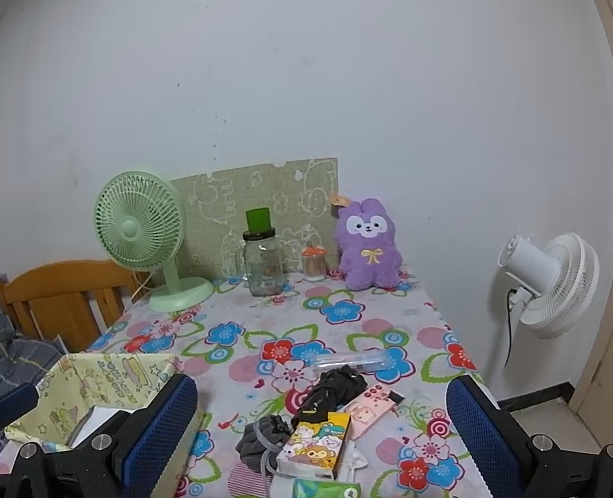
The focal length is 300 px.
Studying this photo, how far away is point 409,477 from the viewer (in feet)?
0.694

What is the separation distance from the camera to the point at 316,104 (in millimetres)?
683

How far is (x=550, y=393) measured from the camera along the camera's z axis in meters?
0.915

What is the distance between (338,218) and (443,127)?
37.0cm

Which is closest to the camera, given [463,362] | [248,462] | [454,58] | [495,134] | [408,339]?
[248,462]

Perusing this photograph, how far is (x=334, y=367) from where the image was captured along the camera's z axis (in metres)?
0.385

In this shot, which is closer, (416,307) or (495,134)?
(416,307)

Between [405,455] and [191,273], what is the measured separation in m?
0.729

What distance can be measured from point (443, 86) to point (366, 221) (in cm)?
42.8

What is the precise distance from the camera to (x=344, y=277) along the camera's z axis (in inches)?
28.54

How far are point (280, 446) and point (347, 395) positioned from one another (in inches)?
4.37

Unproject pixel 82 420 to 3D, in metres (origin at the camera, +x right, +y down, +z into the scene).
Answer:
(-0.319, 0.220, 0.281)

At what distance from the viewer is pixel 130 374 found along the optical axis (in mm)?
302

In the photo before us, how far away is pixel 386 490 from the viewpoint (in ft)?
0.668

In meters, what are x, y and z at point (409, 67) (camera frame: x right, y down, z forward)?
(0.252, -0.473, 0.640)

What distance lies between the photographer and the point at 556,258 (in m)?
0.576

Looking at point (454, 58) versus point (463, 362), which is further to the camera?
point (454, 58)
